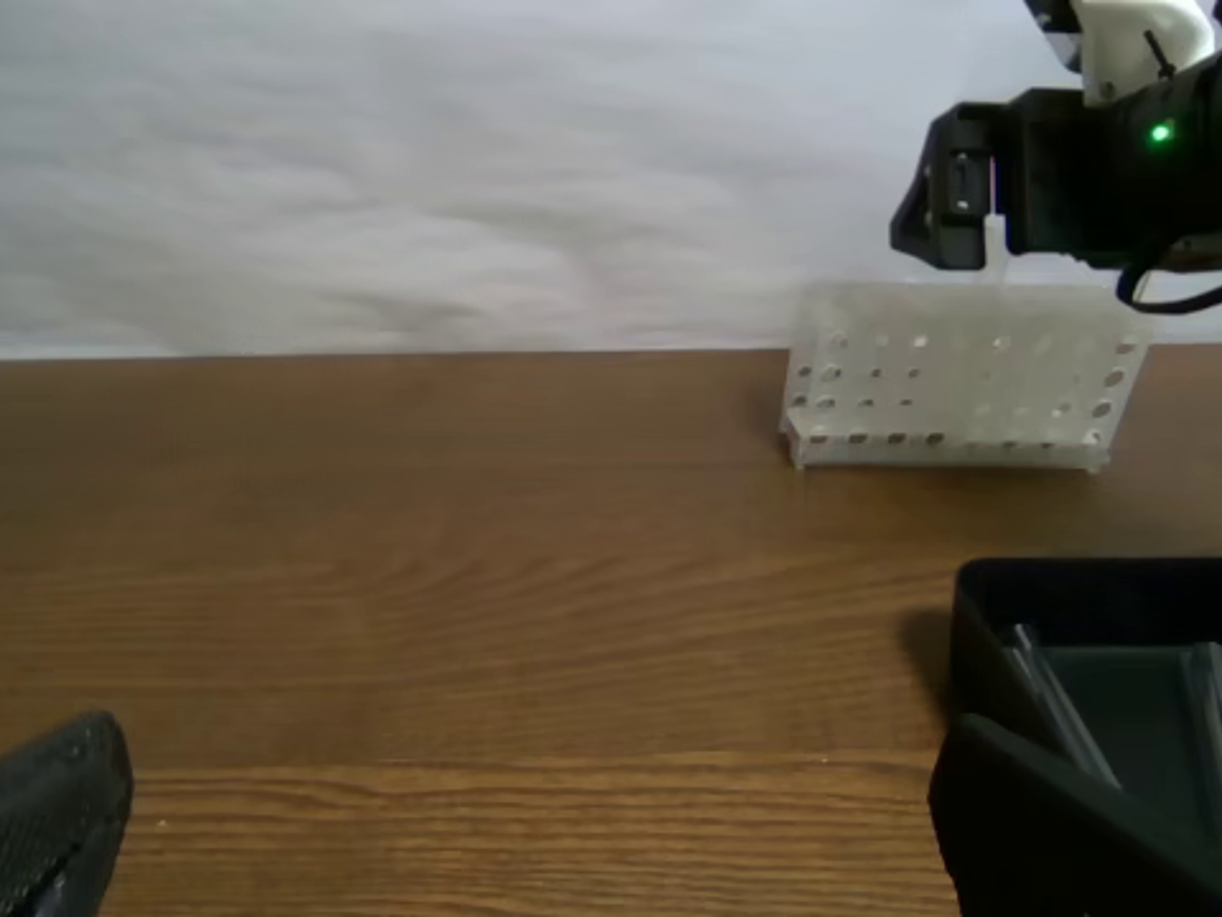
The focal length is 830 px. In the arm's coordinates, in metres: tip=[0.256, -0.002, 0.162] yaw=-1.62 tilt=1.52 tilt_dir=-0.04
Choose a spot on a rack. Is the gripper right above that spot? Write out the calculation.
Rack: pixel (963, 383)
Spot straight below the gripper: below the picture
Gap right in the picture ~ 0.229 m
Gap up in the picture ~ 0.356 m
Picture right, in the arm's axes = (cos(yaw), sin(yaw)) = (cos(-1.62), sin(-1.62)) = (-0.049, -0.999)
Picture up, in the arm's axes = (-sin(yaw), cos(yaw)) = (0.999, -0.049)
Move = gap right * picture right + gap up * picture up = 0.229 * (-0.049, -0.999) + 0.356 * (0.999, -0.049) = (0.344, -0.246) m
New position = tip + move = (0.256, -0.002) + (0.344, -0.246) = (0.600, -0.248) m
Distance to move = sqrt(0.344**2 + (-0.246)**2) = 0.423 m
Lined up (within 0.02 m)? 0.423 >= 0.02, so no
